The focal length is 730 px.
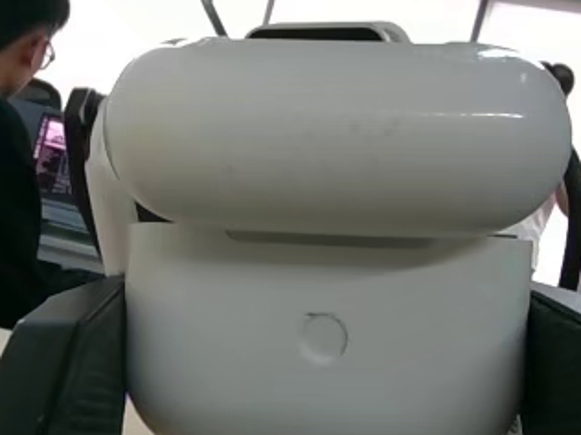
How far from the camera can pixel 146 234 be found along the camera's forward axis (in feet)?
0.306

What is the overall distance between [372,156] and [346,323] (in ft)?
0.071

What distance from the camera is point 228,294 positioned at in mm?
87

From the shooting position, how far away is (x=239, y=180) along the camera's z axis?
0.079 metres

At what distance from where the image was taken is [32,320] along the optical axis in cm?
8.1

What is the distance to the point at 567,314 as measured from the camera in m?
0.085

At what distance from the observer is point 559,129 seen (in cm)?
7.9

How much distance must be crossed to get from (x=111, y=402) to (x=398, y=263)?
0.126 feet

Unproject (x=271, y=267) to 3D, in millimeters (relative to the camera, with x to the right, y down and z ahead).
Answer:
(-2, 6, 87)

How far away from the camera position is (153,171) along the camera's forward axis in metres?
0.081

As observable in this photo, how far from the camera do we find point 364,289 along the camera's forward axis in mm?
86

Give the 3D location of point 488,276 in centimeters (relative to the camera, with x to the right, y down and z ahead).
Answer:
(2.3, 0.7, 8.6)

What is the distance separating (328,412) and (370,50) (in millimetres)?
43

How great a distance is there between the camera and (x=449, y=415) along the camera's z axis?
0.278 feet

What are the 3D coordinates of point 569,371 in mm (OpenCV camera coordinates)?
(32, 18, 82)

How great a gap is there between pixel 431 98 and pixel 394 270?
21mm

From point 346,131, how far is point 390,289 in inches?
0.82
